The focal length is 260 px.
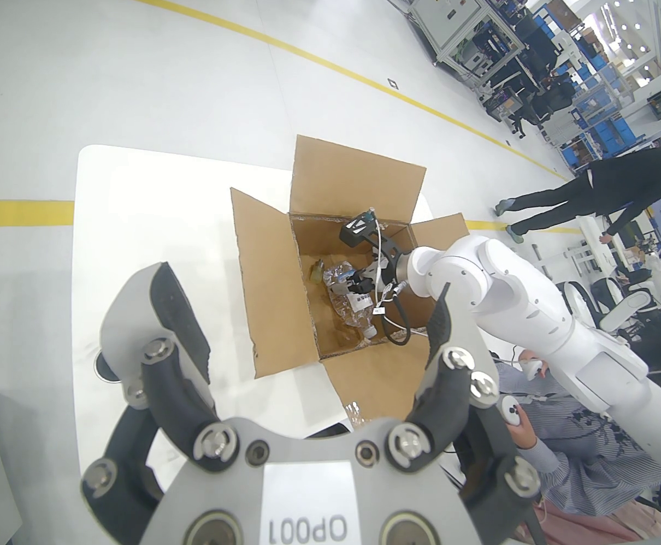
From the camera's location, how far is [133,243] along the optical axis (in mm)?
422

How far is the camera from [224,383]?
0.43 meters

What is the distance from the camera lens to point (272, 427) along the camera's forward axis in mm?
445

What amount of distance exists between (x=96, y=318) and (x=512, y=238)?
370.3 cm

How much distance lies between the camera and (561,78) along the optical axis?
441.3 cm

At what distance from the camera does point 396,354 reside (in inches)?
16.50

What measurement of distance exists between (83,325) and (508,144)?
5.91 m

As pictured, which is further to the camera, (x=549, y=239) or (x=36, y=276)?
(x=549, y=239)

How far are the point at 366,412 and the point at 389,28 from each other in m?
4.64

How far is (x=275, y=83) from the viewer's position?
1.71m

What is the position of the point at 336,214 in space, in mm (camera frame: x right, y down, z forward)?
(11, -105, 471)

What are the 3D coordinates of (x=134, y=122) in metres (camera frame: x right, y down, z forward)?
(-0.888, -0.683, 1.098)

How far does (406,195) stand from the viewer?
0.55m

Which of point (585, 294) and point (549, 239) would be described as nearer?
point (585, 294)

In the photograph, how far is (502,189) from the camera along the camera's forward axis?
3.51 m

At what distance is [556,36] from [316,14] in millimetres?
5136

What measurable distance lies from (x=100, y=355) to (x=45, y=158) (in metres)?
1.06

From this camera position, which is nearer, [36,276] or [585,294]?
[36,276]

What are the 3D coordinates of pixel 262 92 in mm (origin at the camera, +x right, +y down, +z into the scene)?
(-432, -1151, 1613)

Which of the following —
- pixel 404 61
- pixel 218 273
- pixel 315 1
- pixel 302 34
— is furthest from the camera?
pixel 404 61

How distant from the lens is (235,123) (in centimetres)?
141.4

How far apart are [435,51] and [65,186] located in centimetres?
516.2

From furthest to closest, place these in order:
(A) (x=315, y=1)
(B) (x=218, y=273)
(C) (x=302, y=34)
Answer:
(A) (x=315, y=1)
(C) (x=302, y=34)
(B) (x=218, y=273)
